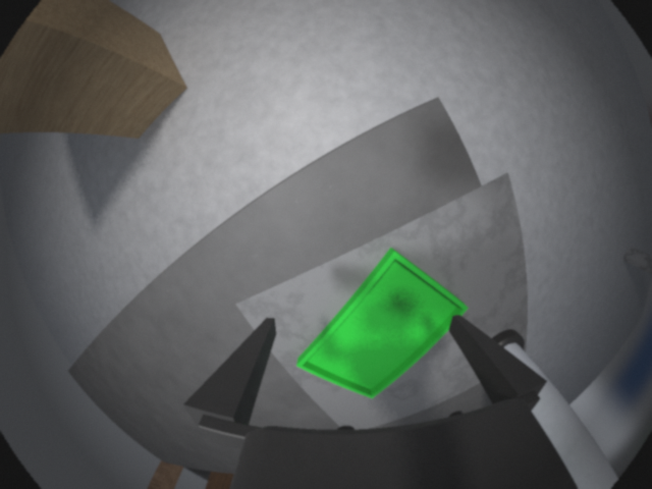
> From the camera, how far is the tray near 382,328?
0.25 meters from the camera.
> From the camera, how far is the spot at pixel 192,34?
0.71 meters from the camera.
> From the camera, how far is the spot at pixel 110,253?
1.06 meters from the camera.
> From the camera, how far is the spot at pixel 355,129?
0.87 meters from the camera.
